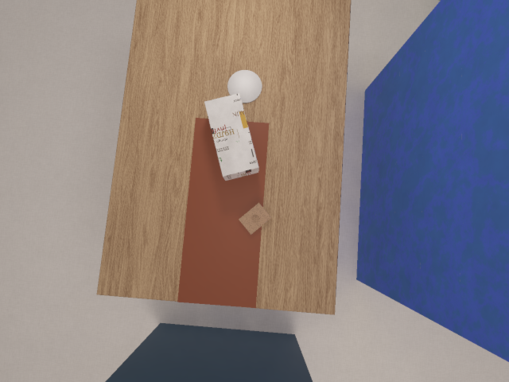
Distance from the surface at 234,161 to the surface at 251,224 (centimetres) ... 17.2 centimetres
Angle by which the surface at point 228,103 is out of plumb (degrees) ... 90°
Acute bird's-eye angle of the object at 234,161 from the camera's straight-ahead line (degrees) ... 17°
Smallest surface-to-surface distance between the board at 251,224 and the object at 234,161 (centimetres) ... 7.8 centimetres
